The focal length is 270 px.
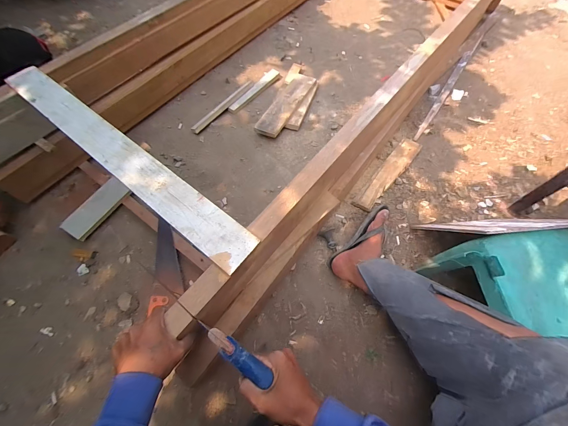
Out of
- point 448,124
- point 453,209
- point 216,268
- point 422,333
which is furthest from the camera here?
point 448,124

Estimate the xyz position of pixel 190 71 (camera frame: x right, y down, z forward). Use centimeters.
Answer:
(-37.4, -56.5, 106.9)

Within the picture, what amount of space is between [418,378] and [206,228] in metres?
0.637

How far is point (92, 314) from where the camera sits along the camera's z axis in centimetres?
71.5

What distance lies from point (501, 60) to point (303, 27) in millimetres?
895

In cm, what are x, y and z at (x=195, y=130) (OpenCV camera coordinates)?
(-33.6, -31.1, 100.9)

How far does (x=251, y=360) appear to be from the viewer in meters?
0.399

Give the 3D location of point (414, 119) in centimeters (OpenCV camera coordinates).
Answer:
(51.4, -36.4, 106.2)

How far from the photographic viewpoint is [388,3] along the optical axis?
1.392 metres

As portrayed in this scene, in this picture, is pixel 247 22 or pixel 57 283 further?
pixel 247 22

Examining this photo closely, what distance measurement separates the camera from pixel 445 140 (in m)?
1.024

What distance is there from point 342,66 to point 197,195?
986 millimetres

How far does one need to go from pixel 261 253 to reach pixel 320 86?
0.871 m

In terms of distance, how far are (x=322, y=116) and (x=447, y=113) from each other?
0.497 metres

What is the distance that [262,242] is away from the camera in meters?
0.535

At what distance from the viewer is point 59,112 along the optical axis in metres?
0.631

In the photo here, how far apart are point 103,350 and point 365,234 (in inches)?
29.93

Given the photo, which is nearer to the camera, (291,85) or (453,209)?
(453,209)

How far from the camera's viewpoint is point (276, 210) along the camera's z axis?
0.566m

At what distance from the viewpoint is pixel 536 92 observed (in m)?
1.135

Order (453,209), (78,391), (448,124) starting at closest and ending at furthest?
(78,391) → (453,209) → (448,124)

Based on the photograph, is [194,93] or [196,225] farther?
[194,93]

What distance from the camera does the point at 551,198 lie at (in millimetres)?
894
